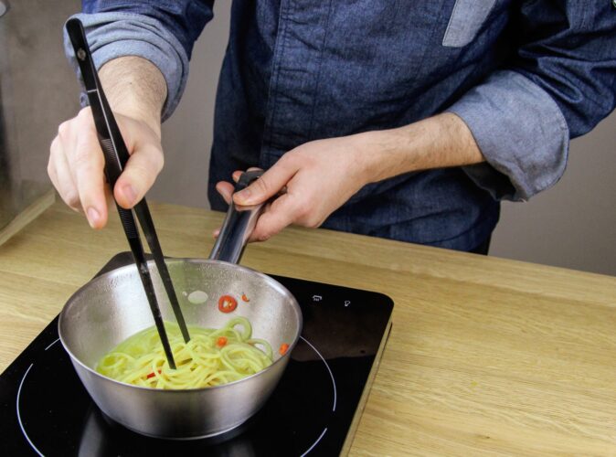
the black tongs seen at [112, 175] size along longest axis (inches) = 11
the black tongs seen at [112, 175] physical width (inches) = 1
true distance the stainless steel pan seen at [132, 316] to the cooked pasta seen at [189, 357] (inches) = 3
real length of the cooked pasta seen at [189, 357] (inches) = 6
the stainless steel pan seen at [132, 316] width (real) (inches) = 7
